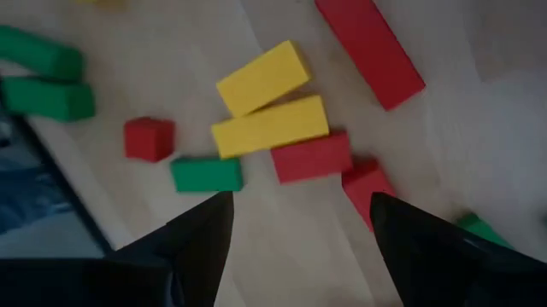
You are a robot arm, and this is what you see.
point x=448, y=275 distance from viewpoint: 6 centimeters
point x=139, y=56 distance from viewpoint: 23 centimeters
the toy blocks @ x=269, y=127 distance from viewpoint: 21 centimeters
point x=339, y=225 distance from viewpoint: 24 centimeters
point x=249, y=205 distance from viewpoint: 25 centimeters
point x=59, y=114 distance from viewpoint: 23 centimeters
